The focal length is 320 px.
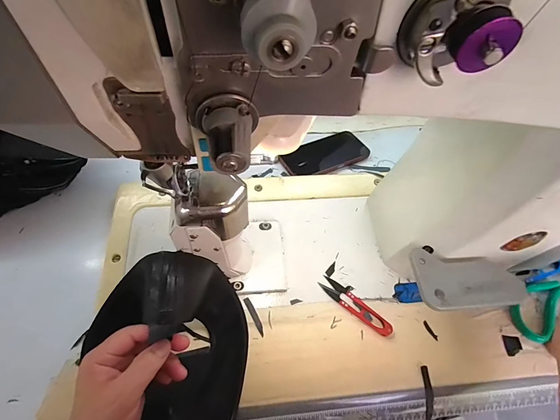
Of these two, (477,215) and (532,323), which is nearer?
(477,215)

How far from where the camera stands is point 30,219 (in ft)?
1.521

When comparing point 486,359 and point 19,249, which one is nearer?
point 486,359

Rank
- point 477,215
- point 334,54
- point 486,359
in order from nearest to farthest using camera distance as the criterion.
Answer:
point 334,54
point 477,215
point 486,359

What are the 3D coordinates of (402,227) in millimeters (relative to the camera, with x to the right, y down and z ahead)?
(153, 22, 404)

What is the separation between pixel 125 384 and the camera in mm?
251

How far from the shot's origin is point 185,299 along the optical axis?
0.994 ft

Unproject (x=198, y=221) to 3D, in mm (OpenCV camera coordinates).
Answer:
(-73, 11, 280)

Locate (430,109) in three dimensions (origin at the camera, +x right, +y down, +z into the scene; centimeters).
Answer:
(7.9, -5.3, 17.0)

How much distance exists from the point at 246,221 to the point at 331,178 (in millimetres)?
242

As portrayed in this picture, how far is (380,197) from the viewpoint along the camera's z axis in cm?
45.5

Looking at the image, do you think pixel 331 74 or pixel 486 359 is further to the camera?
pixel 486 359

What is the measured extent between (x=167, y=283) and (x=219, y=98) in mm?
214

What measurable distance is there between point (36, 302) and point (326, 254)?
39.1 centimetres

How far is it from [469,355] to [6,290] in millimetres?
591

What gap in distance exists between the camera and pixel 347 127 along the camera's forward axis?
639 mm

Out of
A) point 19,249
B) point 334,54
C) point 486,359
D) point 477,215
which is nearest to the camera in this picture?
point 334,54

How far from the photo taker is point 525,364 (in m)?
0.388

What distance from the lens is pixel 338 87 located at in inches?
5.76

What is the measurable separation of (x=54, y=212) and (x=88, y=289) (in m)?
0.147

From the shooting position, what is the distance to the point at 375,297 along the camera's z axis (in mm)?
427

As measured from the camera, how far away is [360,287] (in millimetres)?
432

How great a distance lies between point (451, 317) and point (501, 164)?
248 mm
